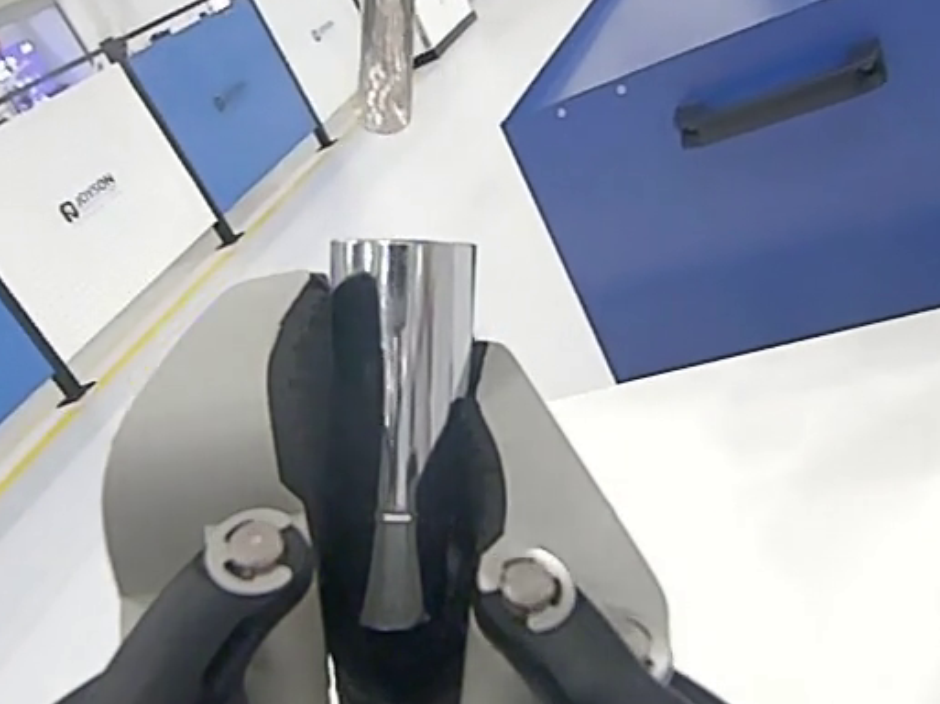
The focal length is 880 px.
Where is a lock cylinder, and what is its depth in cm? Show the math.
Location: (418, 338)
Edges: (403, 241), (403, 629)
Span in pixels = 629 - 241 = 388 px
True span: about 4.9 cm
Depth = focal length * true span / span in pixels = 880 * 4.9 / 388 = 11.1 cm
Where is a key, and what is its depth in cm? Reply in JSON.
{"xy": [389, 28], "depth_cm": 12.6}
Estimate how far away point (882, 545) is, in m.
0.461
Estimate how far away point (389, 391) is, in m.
0.110
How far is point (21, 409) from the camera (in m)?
3.529
